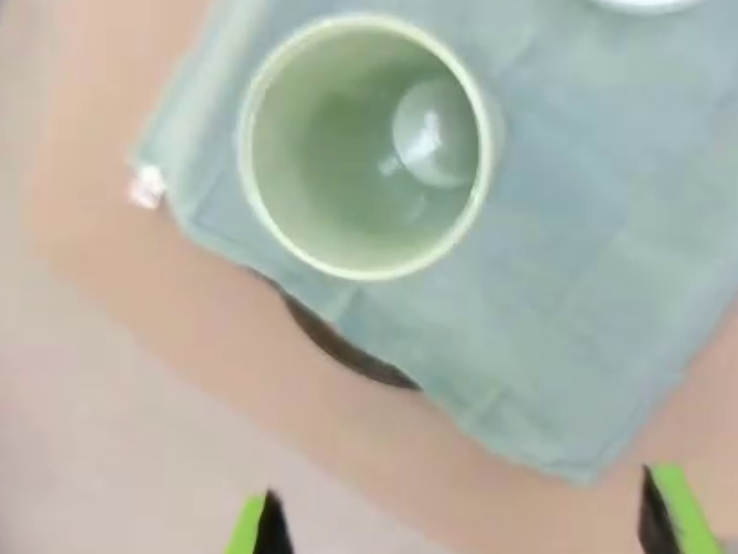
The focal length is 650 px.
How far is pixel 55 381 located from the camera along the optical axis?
1.502m

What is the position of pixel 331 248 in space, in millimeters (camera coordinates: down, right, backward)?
(-11, -15, -248)

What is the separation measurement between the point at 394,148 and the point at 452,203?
0.149ft

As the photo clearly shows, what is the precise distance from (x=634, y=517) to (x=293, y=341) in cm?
25.7

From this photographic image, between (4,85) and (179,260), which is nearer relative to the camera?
(179,260)

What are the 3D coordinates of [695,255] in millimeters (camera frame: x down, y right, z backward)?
(-13, 177, -324)

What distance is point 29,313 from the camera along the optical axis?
1533 mm

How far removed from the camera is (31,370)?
4.999 ft

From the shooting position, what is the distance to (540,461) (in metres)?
0.382

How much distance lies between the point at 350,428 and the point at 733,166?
0.950 feet

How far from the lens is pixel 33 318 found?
153.2 cm

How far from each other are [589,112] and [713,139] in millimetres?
70

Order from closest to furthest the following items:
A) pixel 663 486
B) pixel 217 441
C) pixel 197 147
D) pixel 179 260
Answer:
1. pixel 663 486
2. pixel 197 147
3. pixel 179 260
4. pixel 217 441

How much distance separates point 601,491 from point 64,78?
470 millimetres

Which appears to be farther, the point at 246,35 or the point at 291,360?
the point at 291,360

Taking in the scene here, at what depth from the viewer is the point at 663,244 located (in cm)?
33.1

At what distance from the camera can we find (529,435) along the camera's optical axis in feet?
1.231

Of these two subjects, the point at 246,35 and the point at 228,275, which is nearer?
the point at 246,35

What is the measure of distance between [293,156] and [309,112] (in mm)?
20

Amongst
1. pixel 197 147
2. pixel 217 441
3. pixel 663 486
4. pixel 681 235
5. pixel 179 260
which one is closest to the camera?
pixel 663 486

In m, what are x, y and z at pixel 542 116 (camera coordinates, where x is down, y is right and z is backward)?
(-0.088, 0.093, -0.339)

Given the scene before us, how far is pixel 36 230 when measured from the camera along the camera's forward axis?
0.465m

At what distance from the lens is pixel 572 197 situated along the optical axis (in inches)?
13.61
